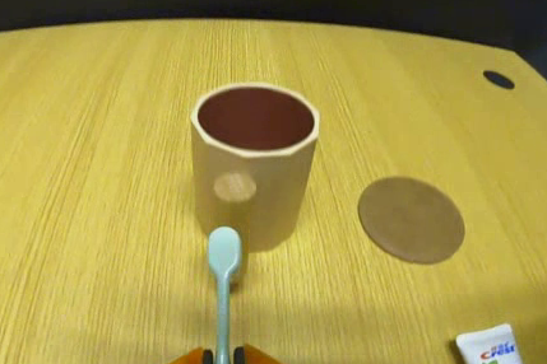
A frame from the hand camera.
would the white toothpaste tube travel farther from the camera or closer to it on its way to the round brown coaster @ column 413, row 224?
farther
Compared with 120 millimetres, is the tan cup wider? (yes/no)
no
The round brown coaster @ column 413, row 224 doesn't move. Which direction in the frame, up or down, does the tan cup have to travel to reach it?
down
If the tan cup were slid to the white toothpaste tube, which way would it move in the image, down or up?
down
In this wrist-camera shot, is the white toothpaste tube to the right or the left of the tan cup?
right
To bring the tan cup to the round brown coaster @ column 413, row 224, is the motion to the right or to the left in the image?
right
